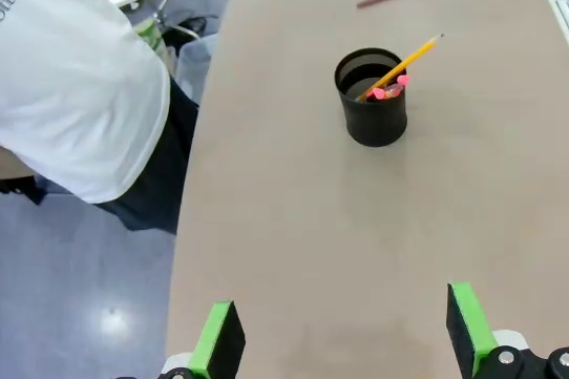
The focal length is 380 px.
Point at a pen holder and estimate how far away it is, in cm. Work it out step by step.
Location: (374, 122)
Edge pixels: (364, 48), (378, 146)
Size in the image = √((378 - 364)² + (146 - 48)²) = 99 px
True size ≈ 12.5 cm
Depth = focal length × true size / size in the image = 380 × 12.5 / 99 = 48.0 cm
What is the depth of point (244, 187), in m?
0.509
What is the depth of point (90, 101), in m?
0.485
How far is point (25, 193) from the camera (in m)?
1.785
